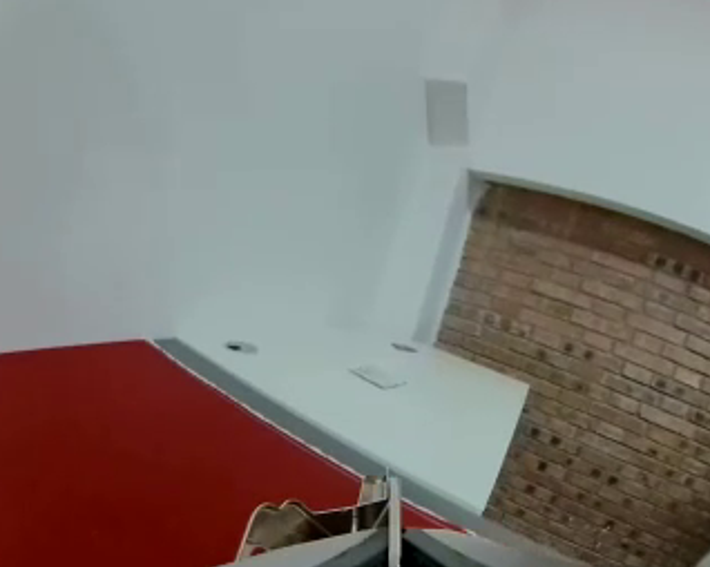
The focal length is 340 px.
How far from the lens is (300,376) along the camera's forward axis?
0.587 meters

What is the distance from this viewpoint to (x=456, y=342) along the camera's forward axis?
136.3 cm

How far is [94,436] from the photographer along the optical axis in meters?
0.283

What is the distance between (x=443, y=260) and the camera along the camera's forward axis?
1.288 m

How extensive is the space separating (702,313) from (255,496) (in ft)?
4.874

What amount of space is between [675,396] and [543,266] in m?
0.718

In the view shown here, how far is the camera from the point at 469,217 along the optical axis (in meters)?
1.387

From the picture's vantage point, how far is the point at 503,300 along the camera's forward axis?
1279mm

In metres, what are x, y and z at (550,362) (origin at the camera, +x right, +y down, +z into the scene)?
(0.755, 0.282, 1.146)

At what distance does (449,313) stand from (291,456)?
3.796ft

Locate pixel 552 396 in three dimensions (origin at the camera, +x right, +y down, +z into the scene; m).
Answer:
(0.770, 0.414, 1.121)

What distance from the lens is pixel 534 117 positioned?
1.133m

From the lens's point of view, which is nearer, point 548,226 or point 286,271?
point 286,271

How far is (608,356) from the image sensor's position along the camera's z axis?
1.034 meters

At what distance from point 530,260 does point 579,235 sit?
21.4 cm

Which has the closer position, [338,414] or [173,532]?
[173,532]

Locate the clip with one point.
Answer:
[311,523]

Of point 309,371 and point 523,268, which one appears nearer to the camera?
point 309,371
